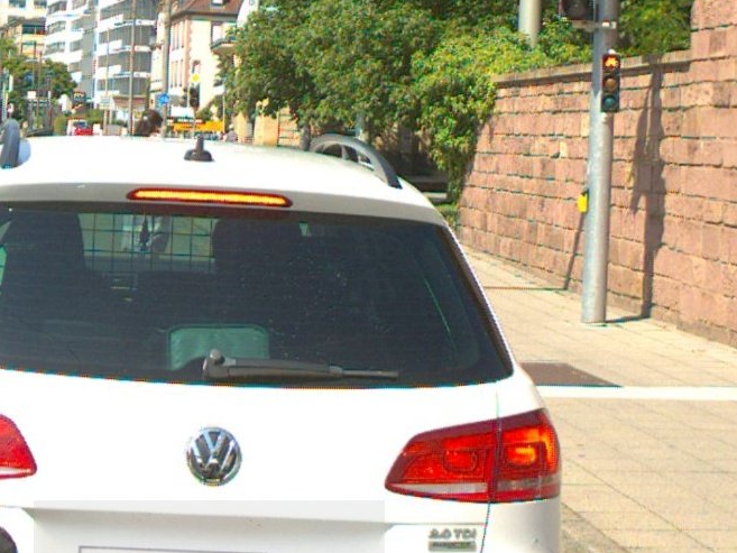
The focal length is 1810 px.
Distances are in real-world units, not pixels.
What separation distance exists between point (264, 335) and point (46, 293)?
45 cm

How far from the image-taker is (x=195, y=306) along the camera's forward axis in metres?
3.91

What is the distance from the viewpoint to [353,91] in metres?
40.1

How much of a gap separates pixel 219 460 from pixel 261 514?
13cm

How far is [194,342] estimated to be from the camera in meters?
3.79

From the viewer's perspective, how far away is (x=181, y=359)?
3695mm

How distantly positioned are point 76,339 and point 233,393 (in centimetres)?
33

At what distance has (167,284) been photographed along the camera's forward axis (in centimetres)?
365

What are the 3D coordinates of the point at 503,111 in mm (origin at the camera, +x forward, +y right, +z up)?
(21332, 1553, 1826)

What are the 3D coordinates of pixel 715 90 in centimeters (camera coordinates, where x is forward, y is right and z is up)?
(1422, 263, 137)

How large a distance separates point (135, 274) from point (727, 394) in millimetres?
7531

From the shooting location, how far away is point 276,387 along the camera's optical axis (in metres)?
3.60

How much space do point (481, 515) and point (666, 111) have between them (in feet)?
39.6

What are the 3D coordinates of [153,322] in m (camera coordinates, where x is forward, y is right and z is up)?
(3.66, -0.43, -0.09)

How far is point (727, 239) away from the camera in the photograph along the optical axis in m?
13.9

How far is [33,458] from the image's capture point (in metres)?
3.65

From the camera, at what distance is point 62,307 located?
140 inches
